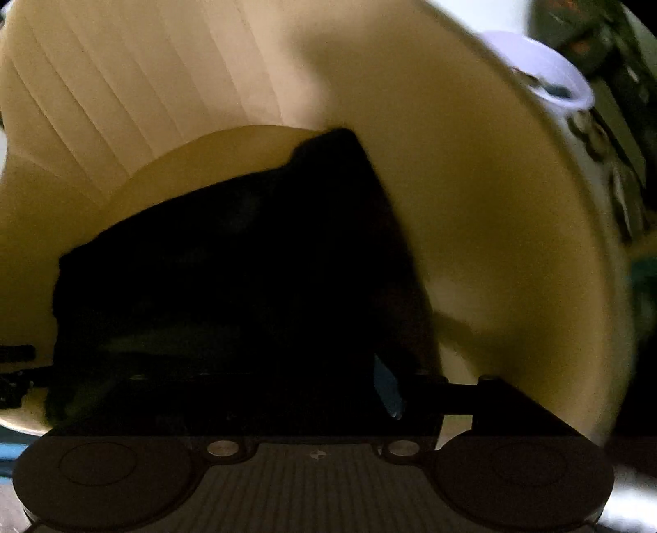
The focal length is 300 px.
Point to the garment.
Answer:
[230,262]

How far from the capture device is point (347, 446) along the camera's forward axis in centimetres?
5.7

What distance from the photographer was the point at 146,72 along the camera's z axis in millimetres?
214

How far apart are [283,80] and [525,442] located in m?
0.290

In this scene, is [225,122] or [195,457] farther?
[225,122]

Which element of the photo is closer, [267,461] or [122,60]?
[267,461]

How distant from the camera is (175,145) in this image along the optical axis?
30.1 centimetres

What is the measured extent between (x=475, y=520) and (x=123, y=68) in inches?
14.49

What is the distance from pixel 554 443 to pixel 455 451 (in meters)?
0.026

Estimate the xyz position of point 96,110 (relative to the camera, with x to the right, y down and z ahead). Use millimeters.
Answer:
(-229, -186, 224)

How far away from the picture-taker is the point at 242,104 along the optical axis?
26.5cm

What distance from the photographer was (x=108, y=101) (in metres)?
0.223

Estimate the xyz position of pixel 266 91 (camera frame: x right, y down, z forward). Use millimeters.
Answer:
(-45, -184, 247)

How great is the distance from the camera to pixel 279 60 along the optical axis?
0.208 meters

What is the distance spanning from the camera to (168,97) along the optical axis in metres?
0.248

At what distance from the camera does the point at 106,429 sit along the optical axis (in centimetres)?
5.5

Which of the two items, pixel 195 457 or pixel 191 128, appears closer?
pixel 195 457
